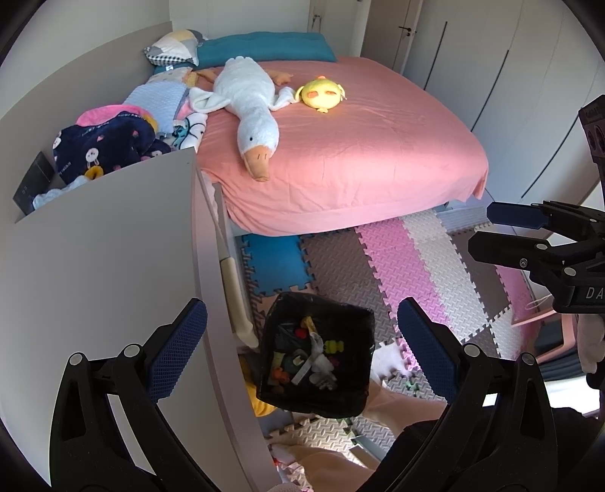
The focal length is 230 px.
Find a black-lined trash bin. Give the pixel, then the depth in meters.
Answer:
(349, 322), 0.793 meters

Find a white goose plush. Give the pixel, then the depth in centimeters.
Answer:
(253, 110), 71.1 centimeters

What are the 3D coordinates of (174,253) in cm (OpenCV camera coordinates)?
(-12.8, 1.2, 20.6)

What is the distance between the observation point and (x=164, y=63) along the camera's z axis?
1046 millimetres

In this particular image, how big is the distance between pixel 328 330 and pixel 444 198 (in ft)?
3.162

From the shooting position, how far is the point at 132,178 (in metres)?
0.257

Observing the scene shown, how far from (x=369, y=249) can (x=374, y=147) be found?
1.604 ft

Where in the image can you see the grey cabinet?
(94,265)

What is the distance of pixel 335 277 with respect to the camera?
1014mm

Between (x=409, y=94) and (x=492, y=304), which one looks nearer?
(x=492, y=304)

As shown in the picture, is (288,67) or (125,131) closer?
(125,131)

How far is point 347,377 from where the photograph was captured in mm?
712

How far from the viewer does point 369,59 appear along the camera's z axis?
1.662 m

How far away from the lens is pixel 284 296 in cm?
73.1

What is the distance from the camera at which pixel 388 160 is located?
33.49 inches

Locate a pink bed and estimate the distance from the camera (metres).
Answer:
(359,151), 0.813 metres

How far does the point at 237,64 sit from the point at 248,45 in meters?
0.726

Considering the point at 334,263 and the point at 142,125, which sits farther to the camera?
the point at 334,263

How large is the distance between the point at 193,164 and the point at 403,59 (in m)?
2.798

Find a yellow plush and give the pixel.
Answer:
(321, 92)

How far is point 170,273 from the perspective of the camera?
0.639ft

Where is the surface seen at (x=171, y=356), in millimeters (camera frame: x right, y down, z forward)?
(-50, 44, 71)
